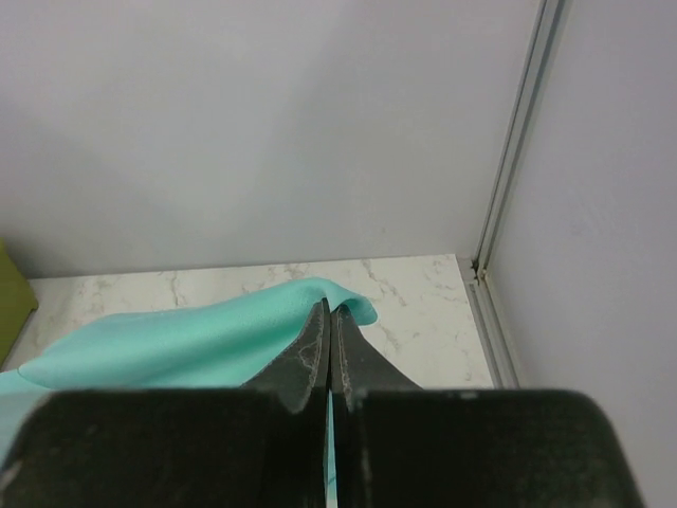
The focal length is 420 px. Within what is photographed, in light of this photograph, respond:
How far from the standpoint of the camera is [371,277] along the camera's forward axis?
2.871 feet

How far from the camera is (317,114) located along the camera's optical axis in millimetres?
671

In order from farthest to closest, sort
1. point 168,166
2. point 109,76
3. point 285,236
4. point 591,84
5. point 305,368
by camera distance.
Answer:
point 285,236 → point 168,166 → point 109,76 → point 591,84 → point 305,368

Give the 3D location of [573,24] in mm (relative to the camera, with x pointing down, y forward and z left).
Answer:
(-298, 531, -308)

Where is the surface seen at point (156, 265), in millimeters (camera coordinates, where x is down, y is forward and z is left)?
(23, 917, 402)

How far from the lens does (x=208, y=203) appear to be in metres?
0.797

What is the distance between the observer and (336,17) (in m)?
0.569

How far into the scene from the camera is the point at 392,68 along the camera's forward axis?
621mm

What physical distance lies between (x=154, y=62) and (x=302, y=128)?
0.782ft

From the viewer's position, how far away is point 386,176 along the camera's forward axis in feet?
2.497

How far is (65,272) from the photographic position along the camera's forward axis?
0.928 meters

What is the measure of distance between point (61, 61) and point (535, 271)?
2.615ft

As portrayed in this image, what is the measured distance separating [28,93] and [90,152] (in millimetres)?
118

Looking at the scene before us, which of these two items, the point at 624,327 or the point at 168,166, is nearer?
the point at 624,327

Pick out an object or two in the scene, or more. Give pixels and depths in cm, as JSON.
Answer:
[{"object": "metal rail", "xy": [500, 199], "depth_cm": 77.1}]

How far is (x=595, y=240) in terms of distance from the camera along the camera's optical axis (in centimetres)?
51.0

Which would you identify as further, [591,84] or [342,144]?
[342,144]

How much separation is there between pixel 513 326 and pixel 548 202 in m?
0.264
